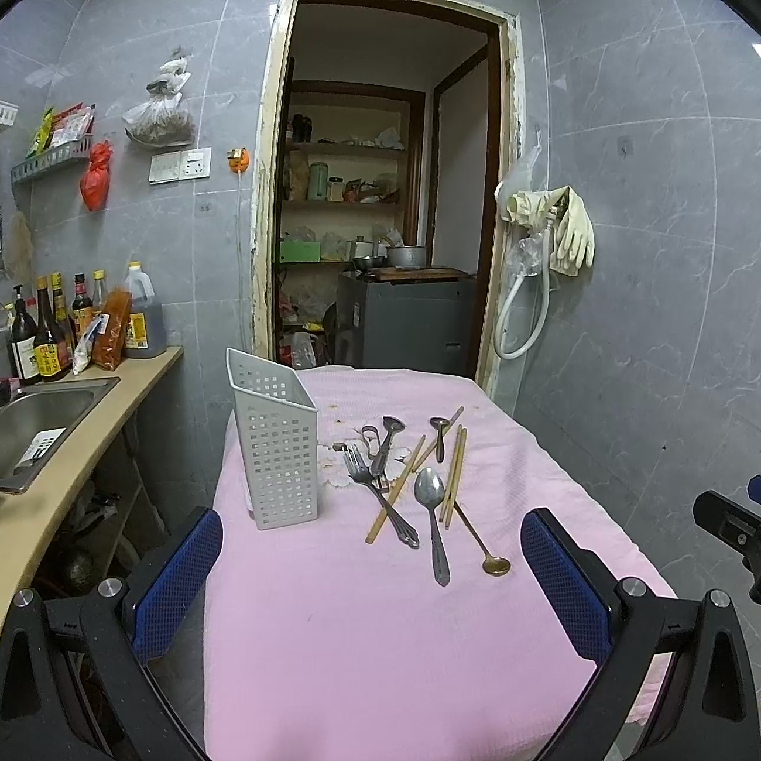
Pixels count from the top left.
If a horizontal line sweeps down the photo from its top edge, which would it touch first, the doorway or the small brass spoon located at (480, 541)?
the doorway
Someone ordered these by distance from the lens, farthest first: the small brass spoon located at (480, 541), then the doorway. Is that wrong or correct?
wrong
Reading the image line by line, starting at the top like a page of text, which of the doorway or the small brass spoon located at (480, 541) comes earlier?
the doorway
